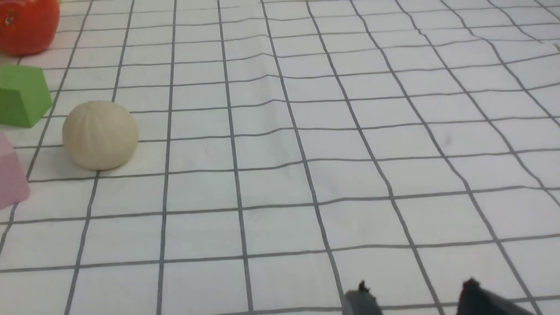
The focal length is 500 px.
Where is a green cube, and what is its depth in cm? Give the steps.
Position in the image: (16, 95)
Opposite edges: (6, 65), (26, 127)
Size in pixels = sqrt((26 - 6)^2 + (127 - 65)^2) = 65 px
True size: about 5.2 cm
Depth = focal length * true size / size in pixels = 500 * 5.2 / 65 = 40.0 cm
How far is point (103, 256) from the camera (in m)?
0.291
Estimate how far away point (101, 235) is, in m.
0.303
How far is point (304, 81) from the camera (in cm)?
42.5
